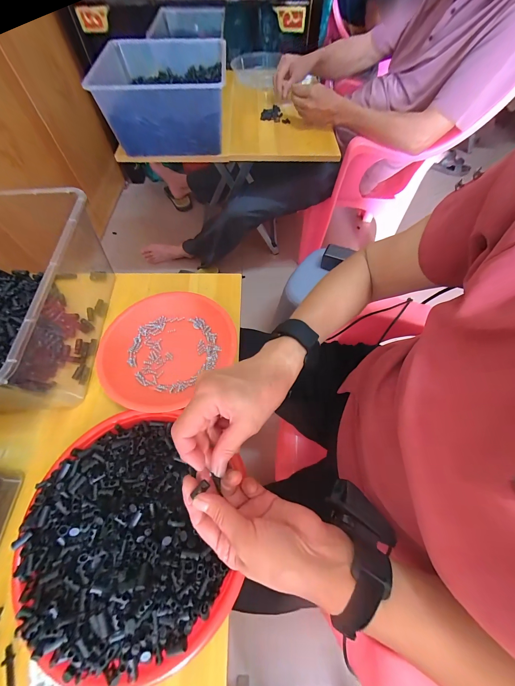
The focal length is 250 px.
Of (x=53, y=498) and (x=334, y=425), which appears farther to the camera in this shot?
(x=334, y=425)

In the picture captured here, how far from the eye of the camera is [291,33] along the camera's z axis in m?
1.045

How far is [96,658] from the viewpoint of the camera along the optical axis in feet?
0.716

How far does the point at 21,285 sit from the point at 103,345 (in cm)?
21.1

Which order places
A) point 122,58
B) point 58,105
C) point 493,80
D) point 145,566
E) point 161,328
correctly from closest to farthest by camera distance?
point 145,566, point 161,328, point 493,80, point 122,58, point 58,105

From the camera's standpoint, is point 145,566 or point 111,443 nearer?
point 145,566

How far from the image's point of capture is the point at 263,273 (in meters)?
1.150

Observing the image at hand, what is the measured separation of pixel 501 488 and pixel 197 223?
1.567 meters

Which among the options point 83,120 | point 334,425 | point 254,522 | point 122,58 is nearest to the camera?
point 254,522

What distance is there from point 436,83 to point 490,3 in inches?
5.71

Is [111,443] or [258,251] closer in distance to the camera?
[111,443]

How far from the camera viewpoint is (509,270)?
0.556 ft

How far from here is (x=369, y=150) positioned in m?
0.729

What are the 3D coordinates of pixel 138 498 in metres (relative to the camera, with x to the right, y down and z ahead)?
(-0.128, 0.167, 0.274)

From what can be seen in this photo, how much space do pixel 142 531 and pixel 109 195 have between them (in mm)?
1502

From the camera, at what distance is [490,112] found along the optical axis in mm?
655

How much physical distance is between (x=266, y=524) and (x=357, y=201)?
104.4cm

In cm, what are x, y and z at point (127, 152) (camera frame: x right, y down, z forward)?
(-33.7, -49.4, 65.9)

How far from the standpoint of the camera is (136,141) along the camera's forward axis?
0.630 m

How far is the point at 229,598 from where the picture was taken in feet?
0.809

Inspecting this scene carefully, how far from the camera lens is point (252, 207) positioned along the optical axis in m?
0.788

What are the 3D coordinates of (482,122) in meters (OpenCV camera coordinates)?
(0.591, -0.582, 0.669)

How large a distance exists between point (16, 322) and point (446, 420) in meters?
0.559
